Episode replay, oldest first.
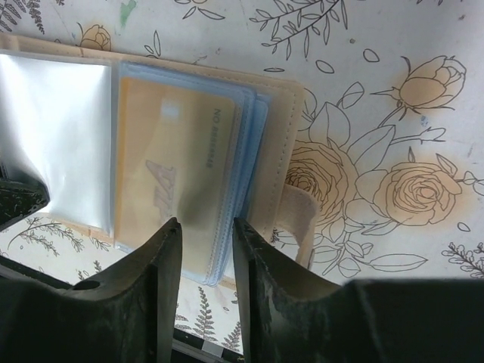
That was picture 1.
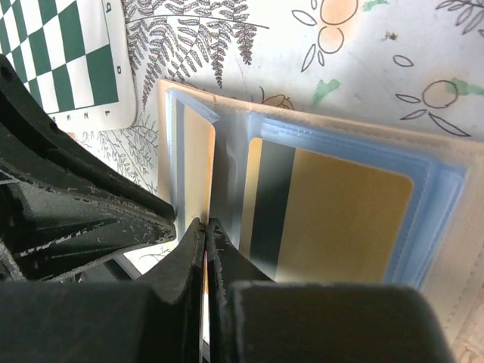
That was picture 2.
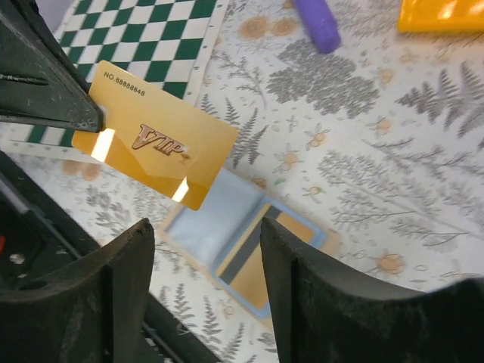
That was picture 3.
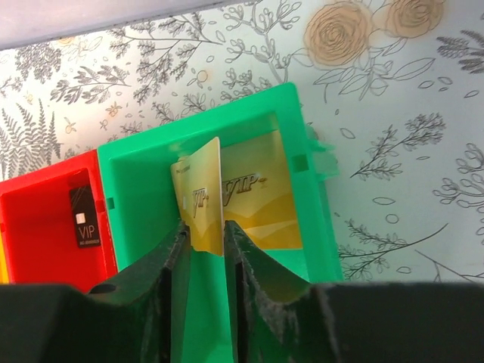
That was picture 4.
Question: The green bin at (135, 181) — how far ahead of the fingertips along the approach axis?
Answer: 0.048 metres

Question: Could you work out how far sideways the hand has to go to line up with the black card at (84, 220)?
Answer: 0.107 metres left

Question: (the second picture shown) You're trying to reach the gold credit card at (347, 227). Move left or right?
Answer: Right

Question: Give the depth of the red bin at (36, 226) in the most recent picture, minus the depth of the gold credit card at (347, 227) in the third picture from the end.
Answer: 0.149 metres

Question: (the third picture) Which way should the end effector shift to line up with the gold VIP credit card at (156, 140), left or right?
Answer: Left

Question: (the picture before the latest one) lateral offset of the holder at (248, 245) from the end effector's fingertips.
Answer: 0.039 metres right

